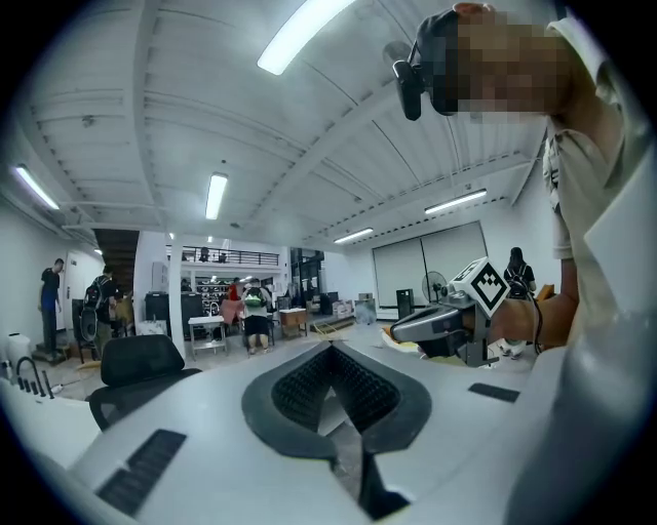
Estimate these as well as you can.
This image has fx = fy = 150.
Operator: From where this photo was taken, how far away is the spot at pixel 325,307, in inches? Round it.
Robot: 235 in
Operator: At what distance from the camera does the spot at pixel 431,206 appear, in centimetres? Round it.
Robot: 251 cm
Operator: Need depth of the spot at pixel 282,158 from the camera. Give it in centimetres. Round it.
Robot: 171 cm
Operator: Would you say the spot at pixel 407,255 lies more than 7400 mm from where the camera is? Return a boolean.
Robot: false
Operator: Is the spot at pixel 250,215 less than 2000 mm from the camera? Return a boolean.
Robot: false
